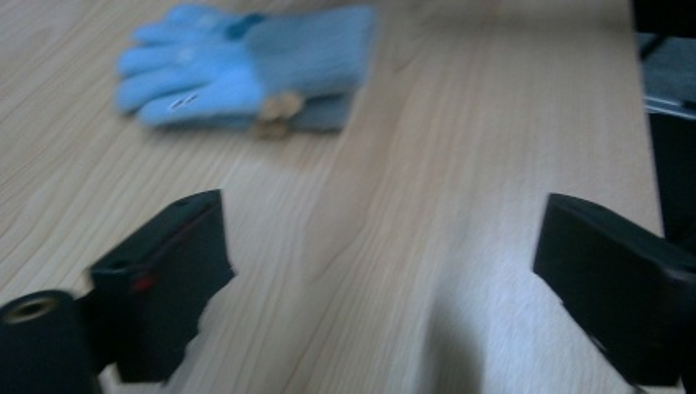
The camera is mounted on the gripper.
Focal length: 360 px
Judging by depth only, is the blue gloves at pixel column 247, row 69 nearer to the viewer than the spot at column 581, row 273?

no

The spot at column 595, row 199 is how far from the blue gloves at pixel column 247, row 69 in centimetres? Number only.

16.7

distance camera the spot at column 595, row 199
In centimetres, please. Number only.

14.8

In this picture, how far from the camera is the spot at column 478, row 146 in centimetres? Number only.

16.6

How far from the camera would you say the spot at column 591, row 109 is in centimetres? Number only.

17.9

Quick sanity check: the spot at column 440, row 340 more than 6 cm out from the camera?

yes

By how much does the camera's distance to the spot at column 79, row 137 exceed its distance to the spot at column 614, row 345 in centimetres? Number only.

10.5

